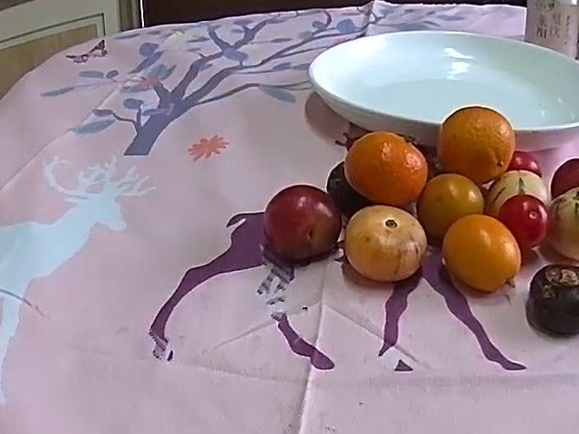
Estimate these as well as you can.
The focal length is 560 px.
Carrying the white plate near (408, 81) to the red round fruit near (303, 216) means a horizontal move to the left in the frame.
The side of the image the can near (554, 3) must move toward to reach the red round fruit near (303, 216) is the left.
Against the red round fruit near (303, 216), in depth from the camera, the white plate near (408, 81) is farther.
the depth move for the red round fruit near (303, 216) to reach the can near (554, 3), relative to the camera, is farther
Along the image's vertical axis, the red round fruit near (303, 216) is displaced from the can near (554, 3) in this direction: down.
